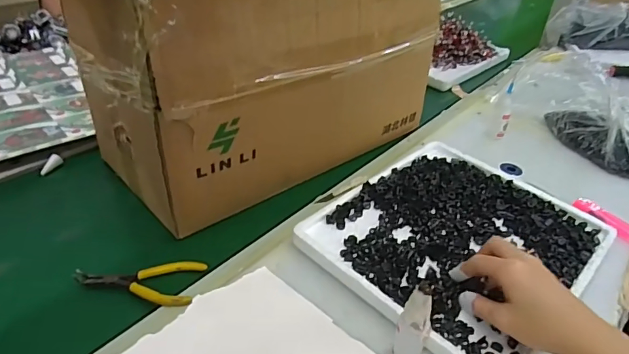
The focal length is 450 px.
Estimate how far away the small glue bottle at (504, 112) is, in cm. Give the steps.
Edge pixels: (511, 78), (501, 138)
True size ≈ 9.3 cm
Apparent size = sqrt((511 - 501)^2 + (138 - 78)^2) = 61 px
Depth = focal length * true size / apparent size = 450 * 9.3 / 61 = 68.6 cm
